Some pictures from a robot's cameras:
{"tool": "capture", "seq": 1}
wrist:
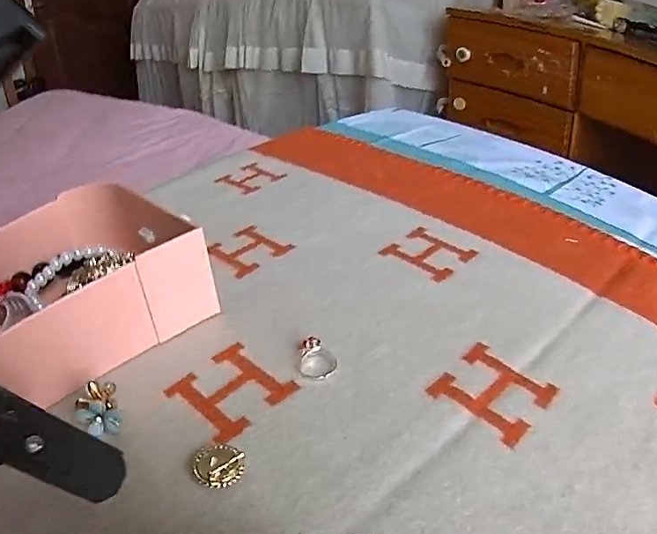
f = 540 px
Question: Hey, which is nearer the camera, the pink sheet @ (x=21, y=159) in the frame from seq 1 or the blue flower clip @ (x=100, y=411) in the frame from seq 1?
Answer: The blue flower clip

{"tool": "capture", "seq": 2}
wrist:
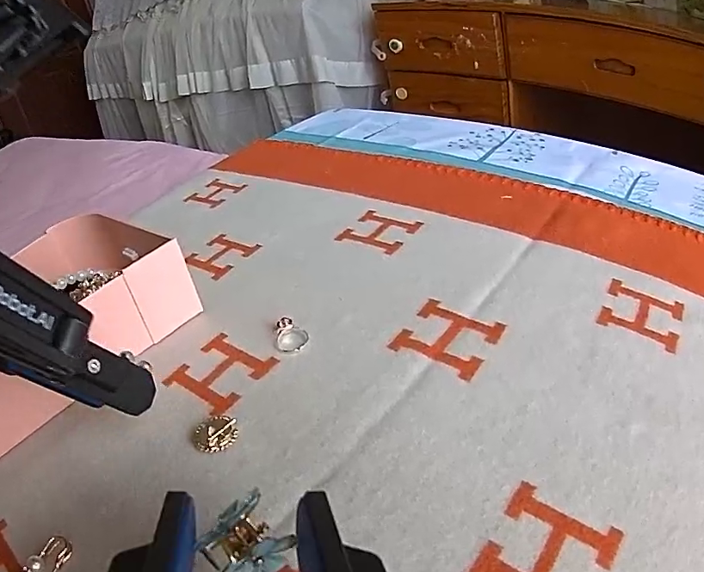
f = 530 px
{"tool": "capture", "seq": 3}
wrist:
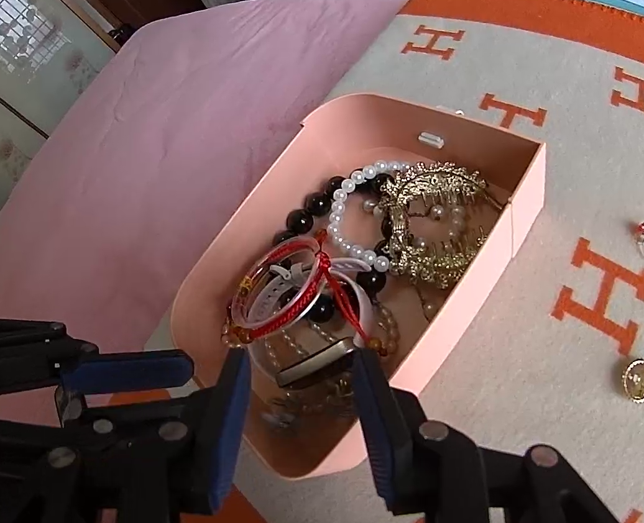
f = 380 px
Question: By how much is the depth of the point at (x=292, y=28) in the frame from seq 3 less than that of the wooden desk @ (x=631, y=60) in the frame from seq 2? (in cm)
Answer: 21.2 centimeters

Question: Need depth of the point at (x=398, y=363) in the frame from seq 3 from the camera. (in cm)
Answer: 17.5 centimeters

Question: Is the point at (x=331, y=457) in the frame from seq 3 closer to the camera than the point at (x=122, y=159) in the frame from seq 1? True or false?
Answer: True

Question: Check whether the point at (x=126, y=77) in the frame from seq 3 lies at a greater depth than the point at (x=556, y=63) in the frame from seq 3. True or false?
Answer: True

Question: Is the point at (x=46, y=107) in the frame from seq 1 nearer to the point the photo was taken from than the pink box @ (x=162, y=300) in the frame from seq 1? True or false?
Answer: False

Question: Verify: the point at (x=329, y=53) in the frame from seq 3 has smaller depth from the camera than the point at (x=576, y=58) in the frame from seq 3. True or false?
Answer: False

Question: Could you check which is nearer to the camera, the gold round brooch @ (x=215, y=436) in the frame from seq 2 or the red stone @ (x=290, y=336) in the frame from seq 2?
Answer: The gold round brooch

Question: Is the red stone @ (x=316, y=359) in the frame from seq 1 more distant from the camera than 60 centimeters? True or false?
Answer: False

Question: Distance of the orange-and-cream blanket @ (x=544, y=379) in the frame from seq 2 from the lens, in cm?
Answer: 22.0 centimeters

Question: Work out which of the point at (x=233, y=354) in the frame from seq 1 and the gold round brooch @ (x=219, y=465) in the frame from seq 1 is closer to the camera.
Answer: The gold round brooch @ (x=219, y=465) in the frame from seq 1

